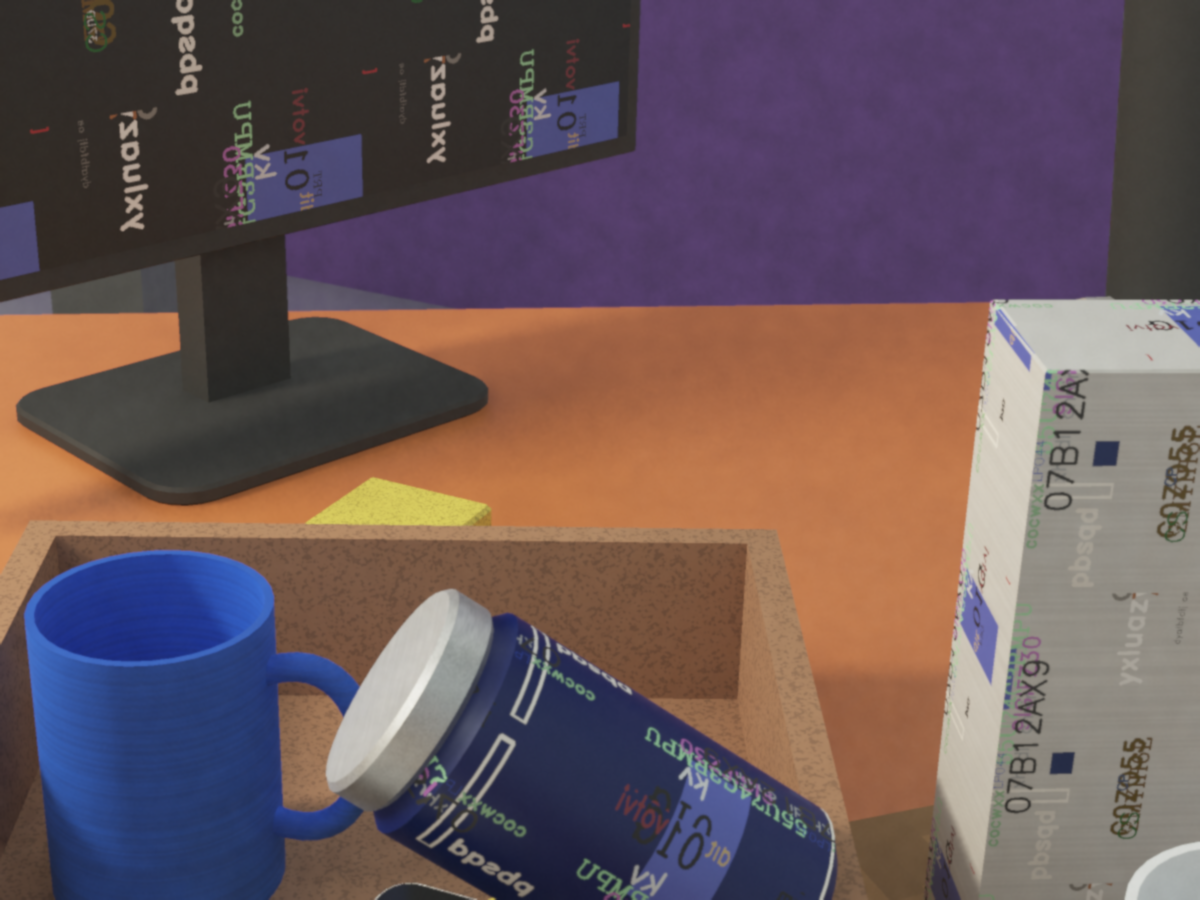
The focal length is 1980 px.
What is the distance between the camera and the jar located at (561, 775)?
A: 21 in
B: 12 in
A

Camera-to-pixel (414, 454) range?
A: 84 in
B: 41 in
B

Say the depth of pixel (360, 514).
A: 35 in
B: 20 in
C: 62 in
D: 107 in
A

Compute the norm of the vector from the monitor located at (259, 163) to pixel (216, 170). A rough figure will do.
1 in

what is the distance from camera to the monitor located at (259, 163) minus the distance to the mug located at (167, 731)
A: 37 in
B: 16 in
C: 24 in
B

Guess how far pixel (179, 144) is from the lens.
A: 26 in
B: 39 in
C: 90 in
D: 60 in
B

